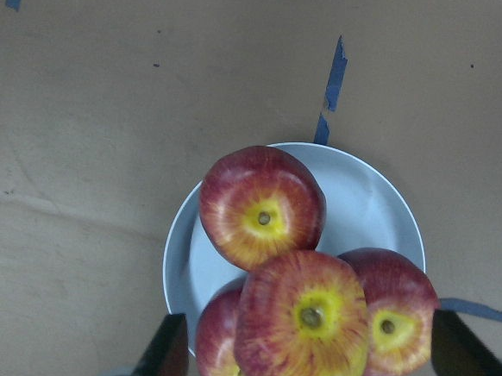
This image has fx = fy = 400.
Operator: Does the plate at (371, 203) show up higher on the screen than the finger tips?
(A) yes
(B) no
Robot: (A) yes
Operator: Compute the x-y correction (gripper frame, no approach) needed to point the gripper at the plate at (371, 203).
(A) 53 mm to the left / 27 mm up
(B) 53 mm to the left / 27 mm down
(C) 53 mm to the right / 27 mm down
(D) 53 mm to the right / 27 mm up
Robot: (D) 53 mm to the right / 27 mm up
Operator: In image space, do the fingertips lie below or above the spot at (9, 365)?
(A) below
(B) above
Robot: (B) above
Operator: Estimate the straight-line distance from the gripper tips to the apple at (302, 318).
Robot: 15 mm
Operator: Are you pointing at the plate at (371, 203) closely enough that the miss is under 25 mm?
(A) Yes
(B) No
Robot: (B) No
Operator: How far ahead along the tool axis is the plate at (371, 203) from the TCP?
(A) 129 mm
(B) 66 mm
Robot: (A) 129 mm
